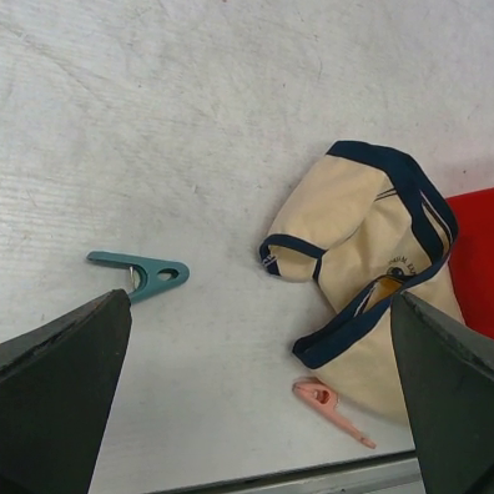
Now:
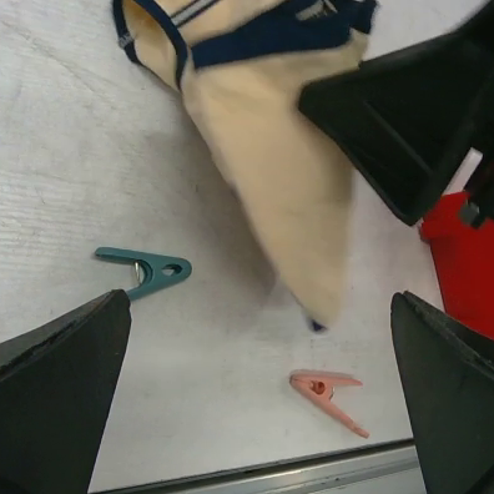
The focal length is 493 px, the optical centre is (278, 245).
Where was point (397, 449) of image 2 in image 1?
[402, 460]
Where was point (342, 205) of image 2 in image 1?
moved
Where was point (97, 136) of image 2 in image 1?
[92, 136]
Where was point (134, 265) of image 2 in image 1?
[128, 269]
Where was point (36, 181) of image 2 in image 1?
[28, 183]
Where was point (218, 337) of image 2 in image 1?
[218, 343]
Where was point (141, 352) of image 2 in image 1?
[136, 359]
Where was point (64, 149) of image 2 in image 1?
[57, 149]
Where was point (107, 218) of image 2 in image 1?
[102, 221]
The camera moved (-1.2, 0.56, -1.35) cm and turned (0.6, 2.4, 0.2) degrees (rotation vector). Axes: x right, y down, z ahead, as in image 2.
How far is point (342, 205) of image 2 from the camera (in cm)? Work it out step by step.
In image 1: it moved, so can't triangulate
Depth ≈ 24.4 cm
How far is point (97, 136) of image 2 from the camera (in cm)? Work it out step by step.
In image 1: (92, 136)
Lens distortion: small
With the camera's turn undone = (92, 136) rotated by (-0.6, -2.4, -0.2) degrees = (68, 140)
Disparity in x = 68 − 97 = -29 px
Pixels from centre = 68 − 278 = -210 px
Depth = (focal length × move right − pixels from centre × move ahead) / disparity = (493 × (-1.2) − (-210) × (-1.35)) / (-29) = (-591.6 − 283.5) / (-29) = -875.1 / (-29) = 30.2 cm
